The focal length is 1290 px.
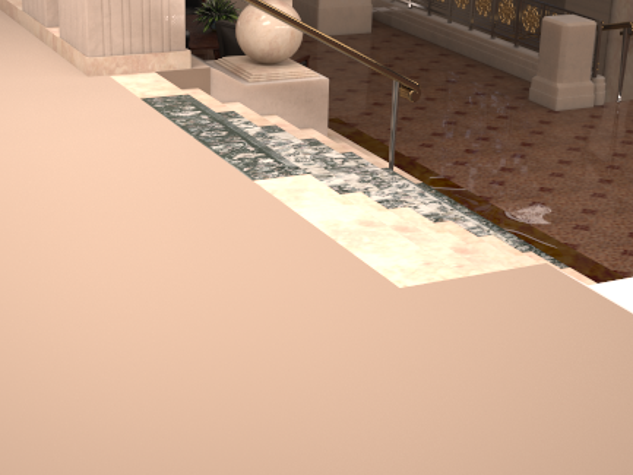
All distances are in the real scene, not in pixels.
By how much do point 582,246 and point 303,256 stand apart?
352cm

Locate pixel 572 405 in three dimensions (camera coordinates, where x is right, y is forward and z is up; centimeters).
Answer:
(90, 452, -60)

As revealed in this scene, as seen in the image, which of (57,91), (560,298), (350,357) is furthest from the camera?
(57,91)

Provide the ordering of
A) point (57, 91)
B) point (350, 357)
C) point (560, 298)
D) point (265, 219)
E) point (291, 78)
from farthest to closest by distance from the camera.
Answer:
point (291, 78) → point (57, 91) → point (265, 219) → point (560, 298) → point (350, 357)

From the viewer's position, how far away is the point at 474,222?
8258mm

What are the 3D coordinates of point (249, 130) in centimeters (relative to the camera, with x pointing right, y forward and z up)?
(-42, 819, 67)

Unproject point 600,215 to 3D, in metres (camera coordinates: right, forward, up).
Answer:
(2.07, 9.38, 0.16)

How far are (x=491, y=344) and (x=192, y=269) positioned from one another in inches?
55.3

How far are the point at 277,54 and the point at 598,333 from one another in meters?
5.02

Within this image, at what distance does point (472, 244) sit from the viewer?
7096 millimetres

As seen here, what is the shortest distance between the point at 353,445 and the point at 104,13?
17.2 feet

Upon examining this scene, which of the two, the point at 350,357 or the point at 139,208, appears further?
the point at 139,208

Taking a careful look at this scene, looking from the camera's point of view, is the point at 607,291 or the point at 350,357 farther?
the point at 607,291

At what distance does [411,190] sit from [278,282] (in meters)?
3.00

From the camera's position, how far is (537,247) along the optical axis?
8.72 m

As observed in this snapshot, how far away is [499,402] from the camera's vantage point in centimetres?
453

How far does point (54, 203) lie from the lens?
6366 millimetres

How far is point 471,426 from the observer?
4.36m

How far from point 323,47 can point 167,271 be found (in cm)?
913

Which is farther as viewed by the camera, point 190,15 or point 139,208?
point 190,15

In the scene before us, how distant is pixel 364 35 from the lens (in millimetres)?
15060

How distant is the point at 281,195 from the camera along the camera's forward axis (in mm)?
6592

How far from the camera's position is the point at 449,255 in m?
6.25
